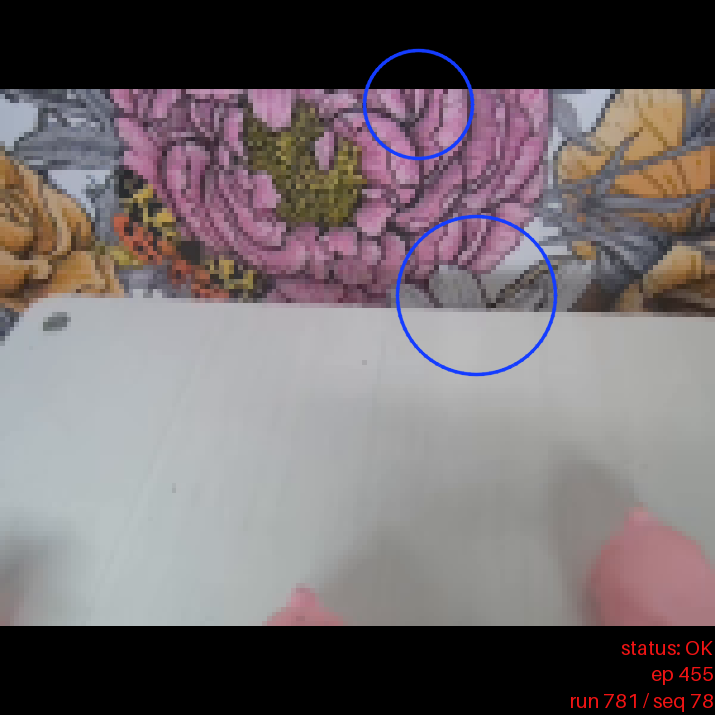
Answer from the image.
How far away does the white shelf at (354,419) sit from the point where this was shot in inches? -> About 7.8 in from the camera.
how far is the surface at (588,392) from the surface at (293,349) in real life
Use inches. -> roughly 4.7 in
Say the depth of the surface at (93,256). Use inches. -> Roughly 21.7 in from the viewpoint.
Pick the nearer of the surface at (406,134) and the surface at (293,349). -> It looks like the surface at (293,349) is nearer.
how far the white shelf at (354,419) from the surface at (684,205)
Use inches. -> roughly 12.5 in
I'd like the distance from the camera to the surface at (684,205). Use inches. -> It's roughly 15.0 in from the lens.
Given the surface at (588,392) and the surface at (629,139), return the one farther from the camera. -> That's the surface at (629,139).
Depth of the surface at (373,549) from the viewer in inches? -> That's 6.4 in.
